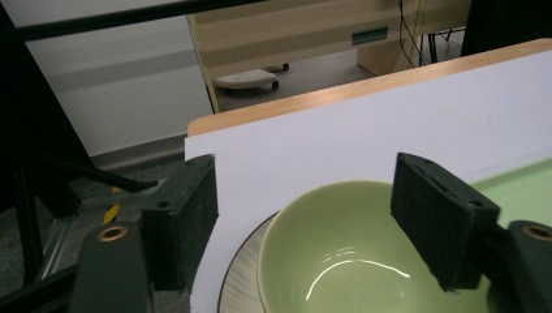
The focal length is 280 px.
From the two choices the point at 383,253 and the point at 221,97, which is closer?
the point at 383,253

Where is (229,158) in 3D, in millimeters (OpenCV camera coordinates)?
(-58, 2, 355)

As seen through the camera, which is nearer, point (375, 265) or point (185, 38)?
point (375, 265)

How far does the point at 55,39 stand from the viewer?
1068 mm

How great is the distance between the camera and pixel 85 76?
3.832 feet

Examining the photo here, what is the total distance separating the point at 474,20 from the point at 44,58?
1895 mm

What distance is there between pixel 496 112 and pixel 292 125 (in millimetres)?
272

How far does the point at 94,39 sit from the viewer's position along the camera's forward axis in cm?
110.5

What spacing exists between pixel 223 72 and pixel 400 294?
129.3 centimetres

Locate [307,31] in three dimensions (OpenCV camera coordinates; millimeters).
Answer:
(150, -592, 1338)

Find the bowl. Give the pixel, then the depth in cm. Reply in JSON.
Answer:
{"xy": [352, 254], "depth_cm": 21.4}

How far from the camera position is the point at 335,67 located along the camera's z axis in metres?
2.072

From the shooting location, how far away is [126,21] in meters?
0.882

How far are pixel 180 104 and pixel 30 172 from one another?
0.627 meters

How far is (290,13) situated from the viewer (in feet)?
4.157

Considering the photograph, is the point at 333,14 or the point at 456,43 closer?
the point at 333,14

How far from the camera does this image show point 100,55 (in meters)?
1.141

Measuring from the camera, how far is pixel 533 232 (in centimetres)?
6.2
